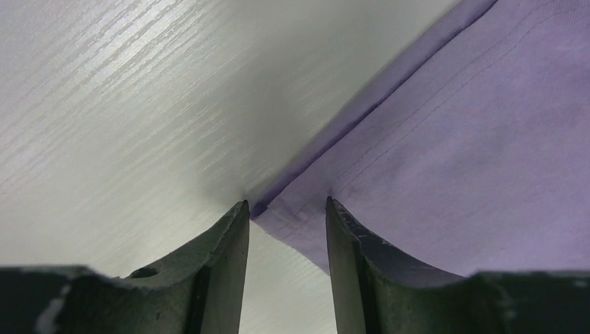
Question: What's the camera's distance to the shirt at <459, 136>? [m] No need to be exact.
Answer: 0.15m.

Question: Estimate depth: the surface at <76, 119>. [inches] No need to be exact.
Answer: 5in.

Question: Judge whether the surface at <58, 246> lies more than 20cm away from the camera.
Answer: No.

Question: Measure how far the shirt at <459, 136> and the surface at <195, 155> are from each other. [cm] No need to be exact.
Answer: 12cm.

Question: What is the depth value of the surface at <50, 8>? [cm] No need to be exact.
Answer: 11cm.

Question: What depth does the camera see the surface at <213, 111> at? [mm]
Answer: 128mm.

